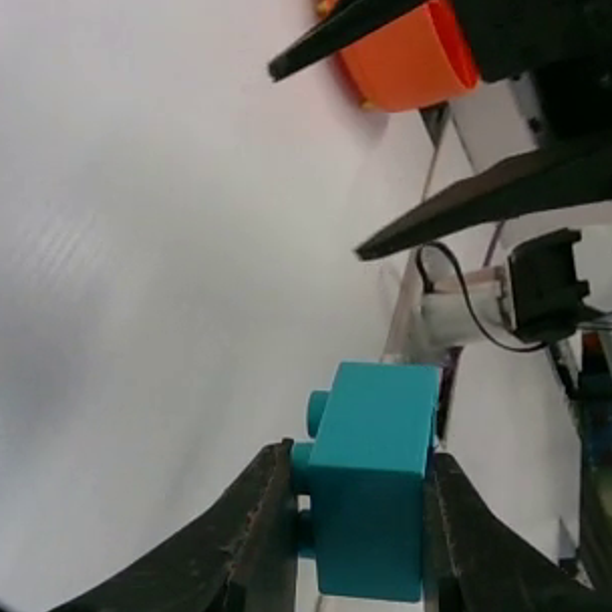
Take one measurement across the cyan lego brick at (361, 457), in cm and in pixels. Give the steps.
Physical span ~ 4.3 cm
Edge pixels: (351, 596), (369, 364)
Span in the image = sqrt((369 - 351)**2 + (596 - 364)**2) = 233 px
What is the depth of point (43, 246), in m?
0.34
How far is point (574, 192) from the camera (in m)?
0.24
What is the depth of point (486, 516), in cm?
10.7
